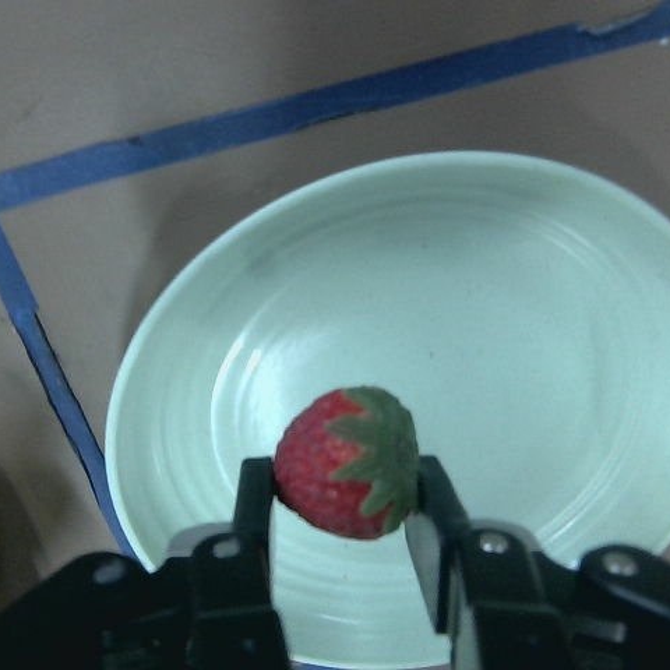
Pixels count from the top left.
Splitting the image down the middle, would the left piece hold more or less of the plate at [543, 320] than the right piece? less
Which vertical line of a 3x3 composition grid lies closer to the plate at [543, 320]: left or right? right
